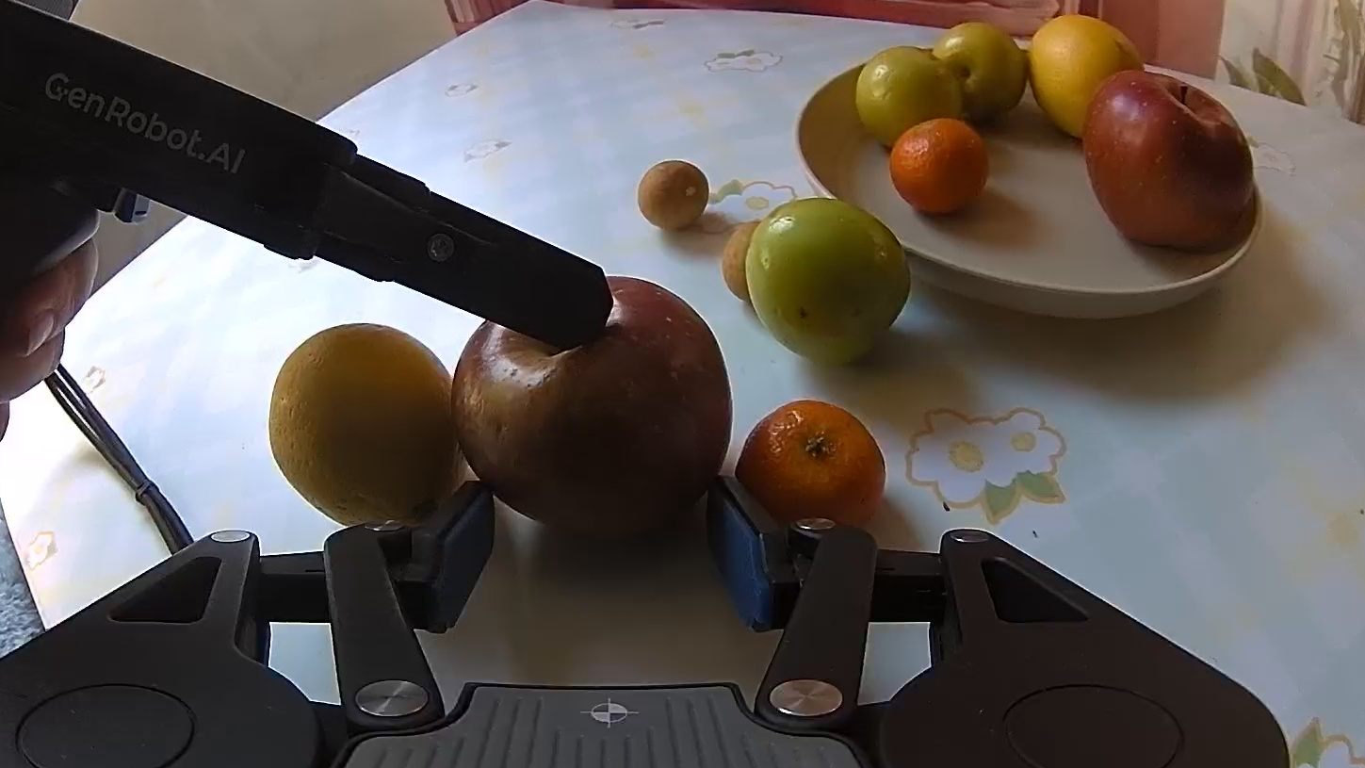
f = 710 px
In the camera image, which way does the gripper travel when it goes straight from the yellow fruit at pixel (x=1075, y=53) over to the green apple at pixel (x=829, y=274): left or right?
left
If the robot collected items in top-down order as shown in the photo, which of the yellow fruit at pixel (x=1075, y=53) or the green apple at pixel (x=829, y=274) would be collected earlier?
the yellow fruit
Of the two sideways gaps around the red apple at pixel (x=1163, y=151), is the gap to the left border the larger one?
yes
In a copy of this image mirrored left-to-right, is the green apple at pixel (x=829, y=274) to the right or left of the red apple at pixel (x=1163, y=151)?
right
